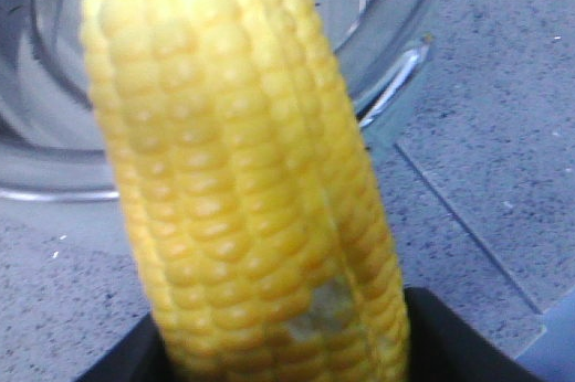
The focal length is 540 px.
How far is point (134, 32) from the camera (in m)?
0.077
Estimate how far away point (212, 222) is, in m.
0.081
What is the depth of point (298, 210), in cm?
8.2
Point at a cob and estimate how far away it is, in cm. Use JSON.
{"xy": [260, 236], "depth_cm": 8.1}
